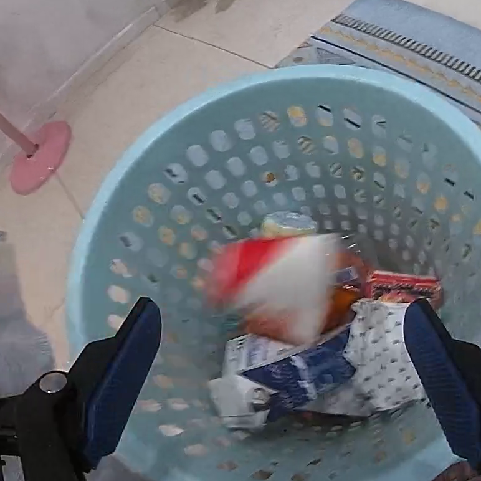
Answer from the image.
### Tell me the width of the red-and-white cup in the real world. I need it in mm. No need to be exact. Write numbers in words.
eighty-seven millimetres

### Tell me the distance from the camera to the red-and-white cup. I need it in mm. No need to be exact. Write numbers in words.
two hundred forty-six millimetres

